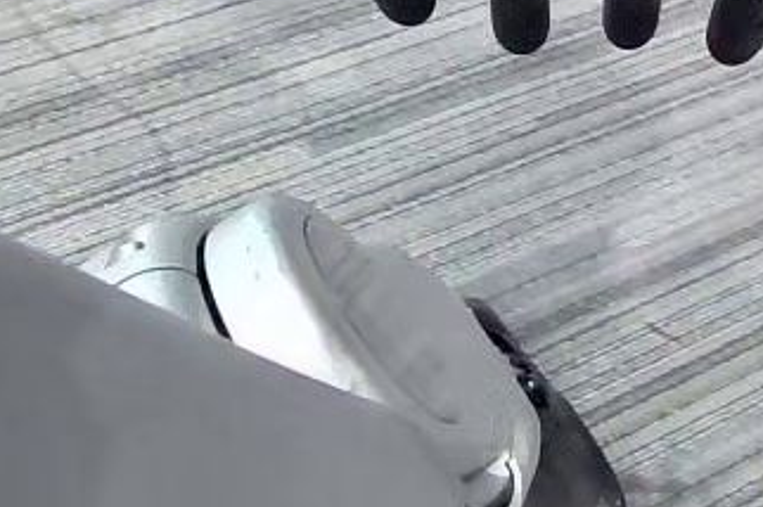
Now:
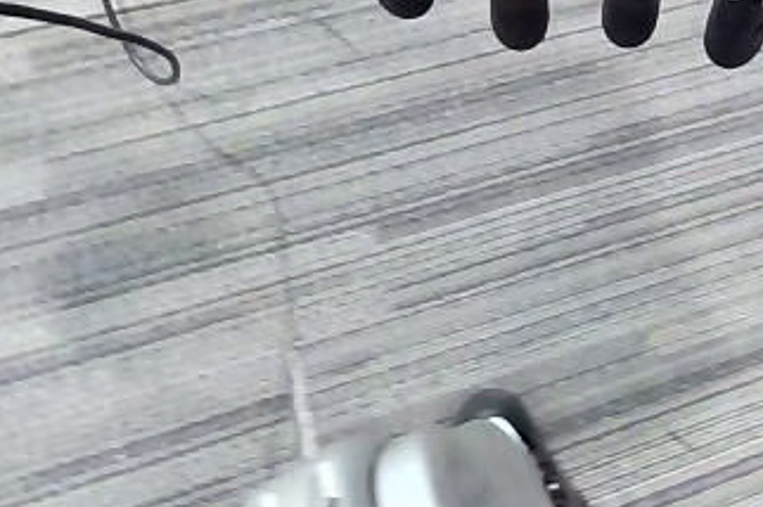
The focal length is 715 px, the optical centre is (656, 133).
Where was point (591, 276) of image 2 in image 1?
[549, 173]
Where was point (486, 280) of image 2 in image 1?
[437, 187]
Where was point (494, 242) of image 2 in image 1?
[440, 147]
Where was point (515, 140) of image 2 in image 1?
[454, 40]
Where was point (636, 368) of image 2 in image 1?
[606, 263]
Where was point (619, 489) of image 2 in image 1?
[601, 386]
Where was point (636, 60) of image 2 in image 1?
out of view
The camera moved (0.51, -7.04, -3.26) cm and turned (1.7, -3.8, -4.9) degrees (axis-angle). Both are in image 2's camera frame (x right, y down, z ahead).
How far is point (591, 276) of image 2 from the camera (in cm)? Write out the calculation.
Match in image 1: (549, 173)
Lens distortion: small
With the camera's turn undone = (549, 173) rotated by (-1.7, 3.8, 4.9) degrees = (593, 187)
Shift in y = 187 − 276 = -89 px
Pixels from centre = 187 − 133 = 54 px
Depth = (focal length × move down − pixels from centre × move ahead) ÷ shift = (715 × (-7.04) − 54 × (-3.26)) ÷ (-89) = (-5033.6 − (-176.04)) ÷ (-89) = -4857.56 ÷ (-89) = 54.6 cm
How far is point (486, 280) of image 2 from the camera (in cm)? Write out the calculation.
Match in image 1: (437, 187)
Lens distortion: small
With the camera's turn undone = (437, 187) rotated by (-1.7, 3.8, 4.9) degrees = (483, 191)
Shift in y = 191 − 280 = -89 px
Pixels from centre = 191 − 133 = 58 px
Depth = (focal length × move down − pixels from centre × move ahead) ÷ shift = (715 × (-7.04) − 58 × (-3.26)) ÷ (-89) = (-5033.6 − (-189.08)) ÷ (-89) = -4844.52 ÷ (-89) = 54.4 cm
